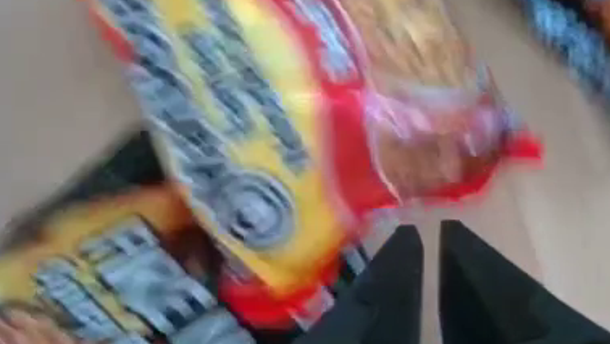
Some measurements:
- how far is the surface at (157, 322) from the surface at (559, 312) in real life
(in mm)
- 100 mm
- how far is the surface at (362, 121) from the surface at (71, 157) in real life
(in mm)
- 103 mm
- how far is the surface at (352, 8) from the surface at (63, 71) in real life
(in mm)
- 104 mm
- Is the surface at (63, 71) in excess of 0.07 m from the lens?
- Yep
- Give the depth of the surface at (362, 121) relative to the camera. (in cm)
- 13.5 cm
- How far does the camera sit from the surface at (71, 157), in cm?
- 18.3 cm
